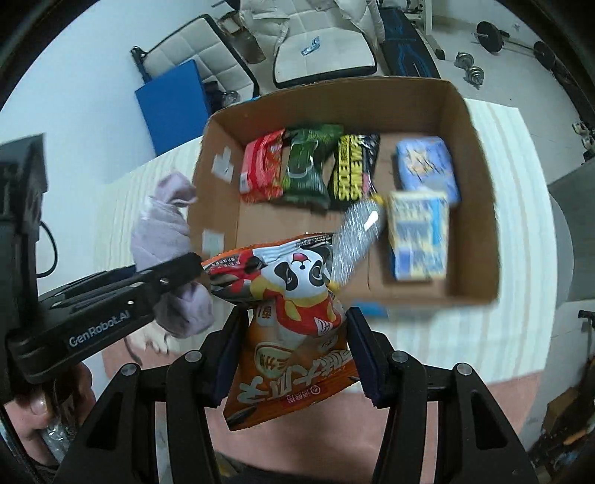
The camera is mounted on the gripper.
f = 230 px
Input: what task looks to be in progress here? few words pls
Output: Moving snack packs with a gripper
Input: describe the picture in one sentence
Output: Black robot grippers reach over a striped table with an open cardboard box of packaged snacks, a panda-printed bag sits between the near gripper's fingers, and chairs and dumbbells are in the background.
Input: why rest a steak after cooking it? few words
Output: So it keeps its juices
Input: How far away does the sock near (160, 231) sit from the point where this was shot (meters)?
Output: 0.129 metres
Input: How far does the camera sit from the orange panda snack bag near (294, 320) (meters)?
Output: 0.097 metres
Input: I need to know: is the point at (414, 215) nearer the camera than the point at (234, 443) is? Yes or no?
Output: yes
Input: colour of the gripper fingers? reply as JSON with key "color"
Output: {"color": "black"}
Input: How far back from the lens is the silvery pack near (353, 238) (meters)?
Output: 0.245 metres
